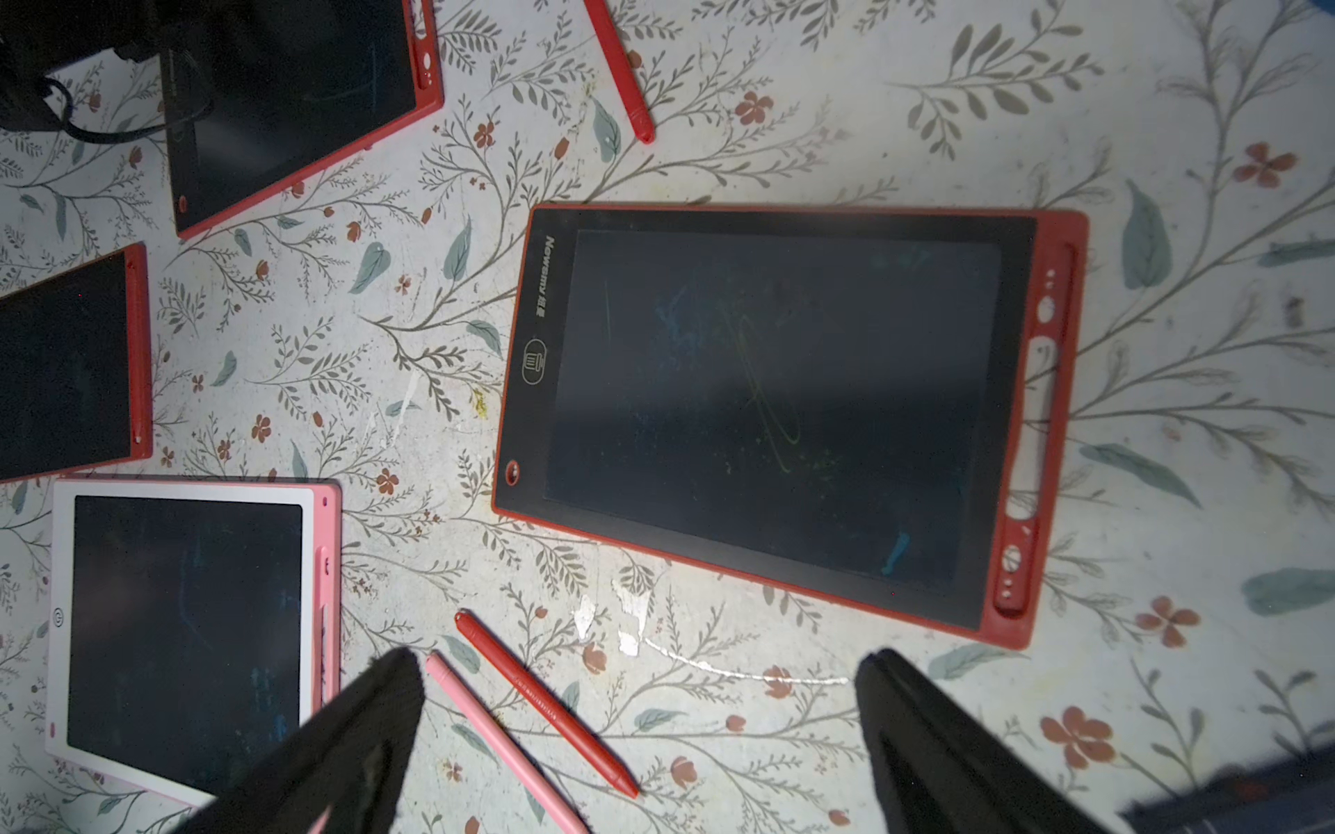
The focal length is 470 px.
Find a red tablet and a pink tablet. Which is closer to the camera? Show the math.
Red tablet: at (772, 404), depth ~ 19.1 cm
Pink tablet: at (181, 634), depth ~ 29.7 cm
Compare the depths: 19.1 < 29.7
Closer to the camera: red tablet
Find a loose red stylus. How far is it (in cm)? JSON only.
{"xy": [546, 704], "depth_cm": 21.8}
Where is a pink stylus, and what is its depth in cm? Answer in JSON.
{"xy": [498, 737], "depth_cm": 22.6}
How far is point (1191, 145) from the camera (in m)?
0.155
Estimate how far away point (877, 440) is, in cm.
17.9
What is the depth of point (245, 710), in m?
0.277
